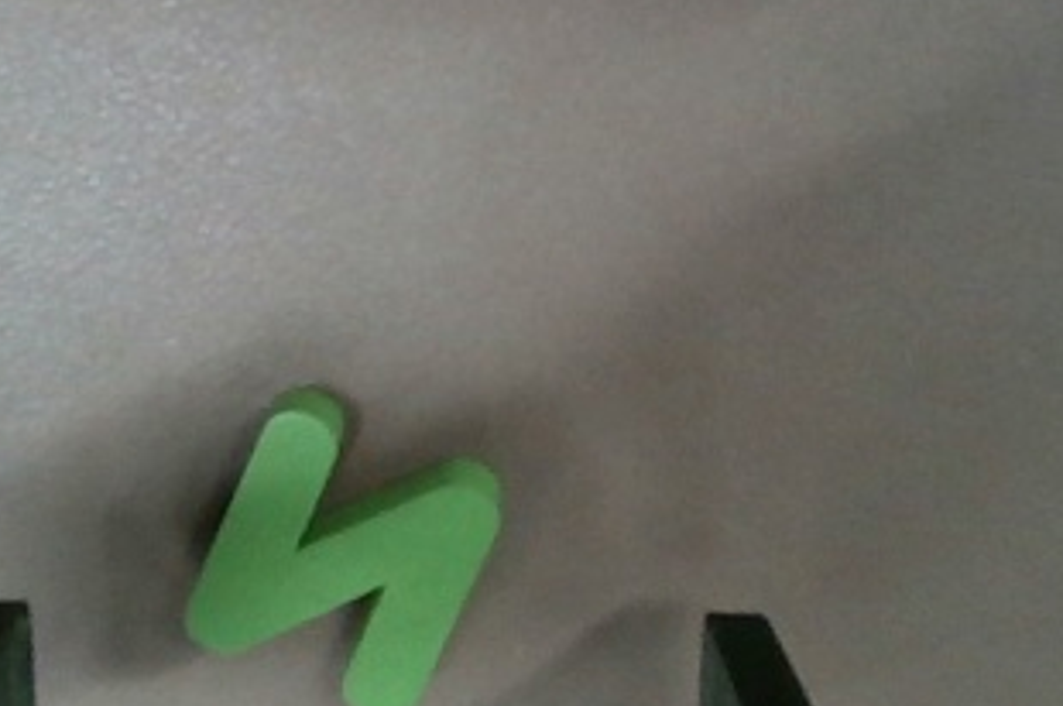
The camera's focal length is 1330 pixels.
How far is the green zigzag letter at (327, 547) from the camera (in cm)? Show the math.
Physical span ≈ 3.0 cm
Edges: (226, 504), (463, 606)
Span in pixels = √((463 − 226)² + (606 − 504)²) = 258 px
Distance from the camera = focal length × physical span ÷ span in pixels = 1330 × 3.0 ÷ 258 = 15.5 cm
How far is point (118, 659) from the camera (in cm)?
16.4
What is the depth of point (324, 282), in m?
0.156
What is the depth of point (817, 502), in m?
0.157
